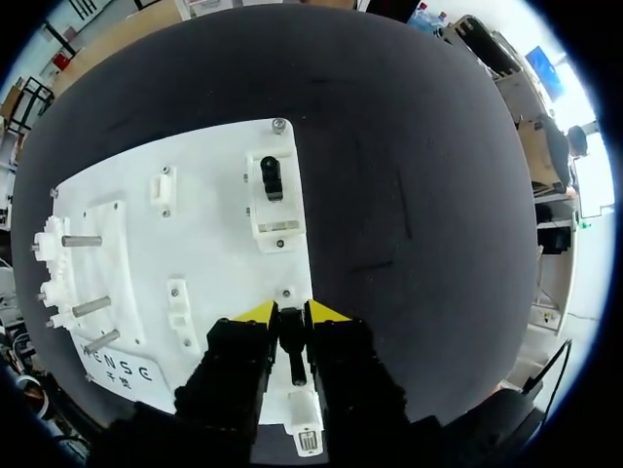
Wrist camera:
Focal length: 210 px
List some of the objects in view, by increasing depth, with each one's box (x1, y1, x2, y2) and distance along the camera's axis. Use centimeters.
black cylindrical plug: [278, 308, 307, 386], 9.4 cm
white plastic board: [54, 119, 312, 424], 12.3 cm

